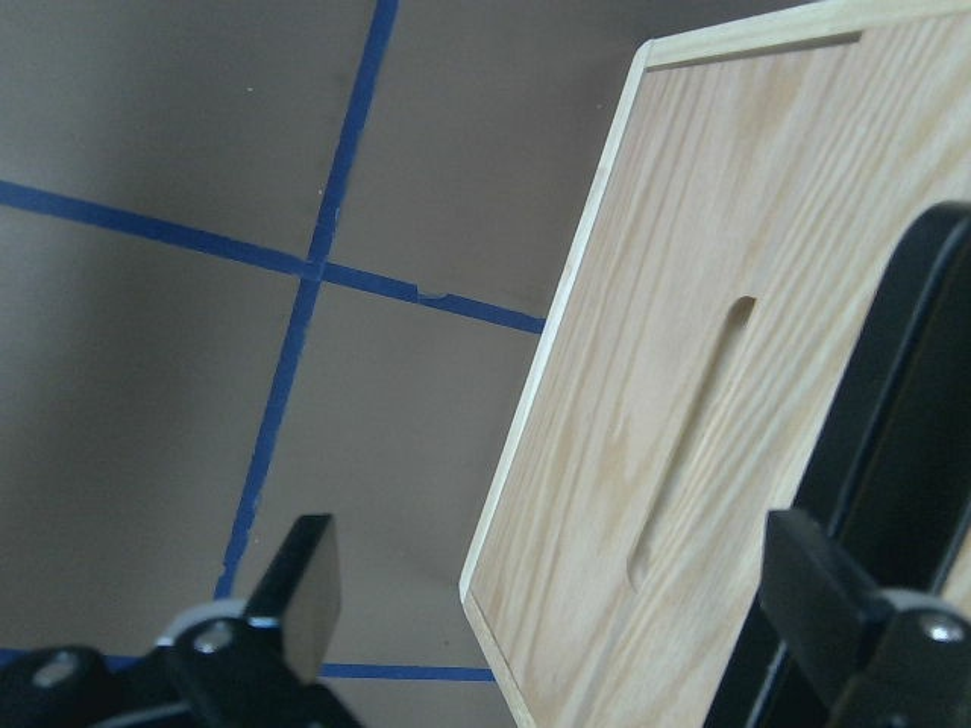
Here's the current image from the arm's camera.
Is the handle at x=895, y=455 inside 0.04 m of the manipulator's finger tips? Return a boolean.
False
